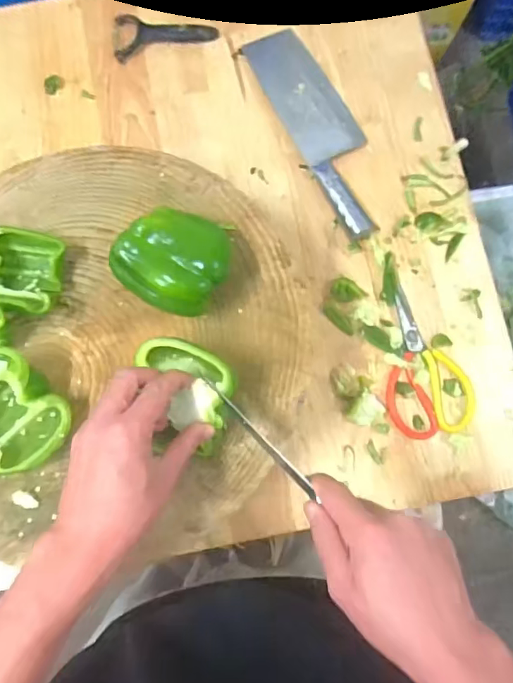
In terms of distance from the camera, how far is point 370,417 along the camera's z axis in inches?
24.93

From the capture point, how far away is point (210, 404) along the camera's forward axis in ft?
1.460

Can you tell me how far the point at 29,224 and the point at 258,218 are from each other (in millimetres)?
232

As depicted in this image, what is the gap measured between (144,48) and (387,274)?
1.515 feet

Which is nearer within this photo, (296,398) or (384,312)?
(296,398)

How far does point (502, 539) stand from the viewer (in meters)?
1.287

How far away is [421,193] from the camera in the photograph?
68.5 centimetres

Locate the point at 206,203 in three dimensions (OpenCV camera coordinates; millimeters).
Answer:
(-51, -140, 525)

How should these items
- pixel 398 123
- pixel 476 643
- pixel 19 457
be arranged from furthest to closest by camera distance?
pixel 398 123
pixel 19 457
pixel 476 643

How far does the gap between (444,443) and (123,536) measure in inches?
16.42

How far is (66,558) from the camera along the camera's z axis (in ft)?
1.157

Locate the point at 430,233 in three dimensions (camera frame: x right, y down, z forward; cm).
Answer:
(22.7, -14.1, 67.6)

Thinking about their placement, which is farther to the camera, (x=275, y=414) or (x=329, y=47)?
(x=329, y=47)

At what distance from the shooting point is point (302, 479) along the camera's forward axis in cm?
40.8

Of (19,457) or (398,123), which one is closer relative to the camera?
(19,457)

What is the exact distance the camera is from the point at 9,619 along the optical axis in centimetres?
33.1

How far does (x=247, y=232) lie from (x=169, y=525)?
0.289 m

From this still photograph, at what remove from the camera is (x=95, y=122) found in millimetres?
709

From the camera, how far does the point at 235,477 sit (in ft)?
1.562

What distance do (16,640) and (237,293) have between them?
328 millimetres

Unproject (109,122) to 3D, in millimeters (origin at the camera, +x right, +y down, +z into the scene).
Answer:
(-201, -301, 710)

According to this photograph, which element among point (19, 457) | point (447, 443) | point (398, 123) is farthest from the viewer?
point (398, 123)

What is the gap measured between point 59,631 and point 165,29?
731 millimetres
